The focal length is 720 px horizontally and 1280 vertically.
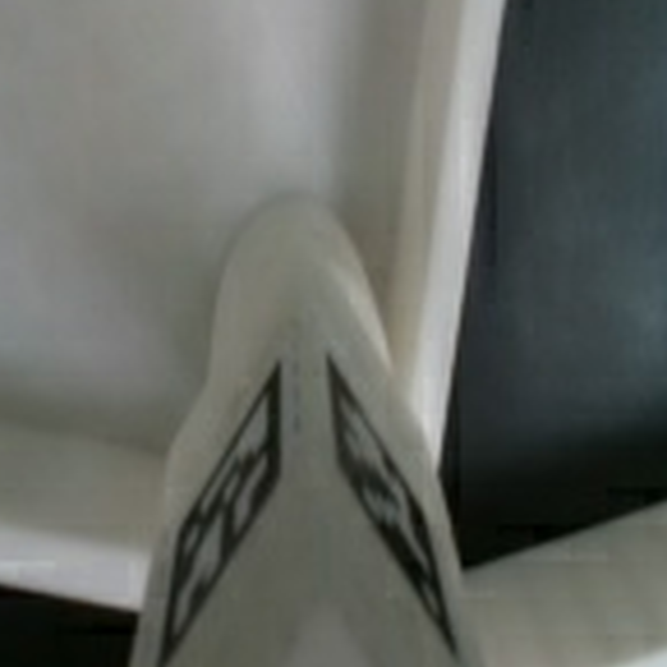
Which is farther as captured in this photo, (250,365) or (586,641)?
(586,641)

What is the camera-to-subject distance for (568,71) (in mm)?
149

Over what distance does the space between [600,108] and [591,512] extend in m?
0.052

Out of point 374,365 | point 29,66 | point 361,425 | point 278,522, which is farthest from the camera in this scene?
point 29,66

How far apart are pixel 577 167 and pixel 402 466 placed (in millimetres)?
76

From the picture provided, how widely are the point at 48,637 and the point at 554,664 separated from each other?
10.9 centimetres

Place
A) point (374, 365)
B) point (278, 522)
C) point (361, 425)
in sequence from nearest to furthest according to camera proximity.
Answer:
1. point (278, 522)
2. point (361, 425)
3. point (374, 365)

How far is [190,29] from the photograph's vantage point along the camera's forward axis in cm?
13.8

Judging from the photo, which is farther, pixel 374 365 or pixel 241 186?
pixel 241 186

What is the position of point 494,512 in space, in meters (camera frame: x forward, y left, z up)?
(0.166, -0.037, -0.023)

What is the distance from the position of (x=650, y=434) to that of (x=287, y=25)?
9.7 centimetres

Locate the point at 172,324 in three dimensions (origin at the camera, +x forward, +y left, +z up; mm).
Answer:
(147, 33, 1)

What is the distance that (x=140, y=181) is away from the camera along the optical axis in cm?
14.2

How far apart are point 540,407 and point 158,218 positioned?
0.281 ft

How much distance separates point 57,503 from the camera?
0.134 meters

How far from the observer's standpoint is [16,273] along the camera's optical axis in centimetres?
14.3

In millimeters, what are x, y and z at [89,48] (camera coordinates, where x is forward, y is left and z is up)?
(137, 46, 30)

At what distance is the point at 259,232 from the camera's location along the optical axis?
142mm

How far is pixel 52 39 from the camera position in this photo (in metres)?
0.136

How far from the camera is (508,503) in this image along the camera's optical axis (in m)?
0.166

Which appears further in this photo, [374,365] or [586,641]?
[586,641]

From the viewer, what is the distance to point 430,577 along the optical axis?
0.273 ft

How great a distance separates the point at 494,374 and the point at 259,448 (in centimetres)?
8.9
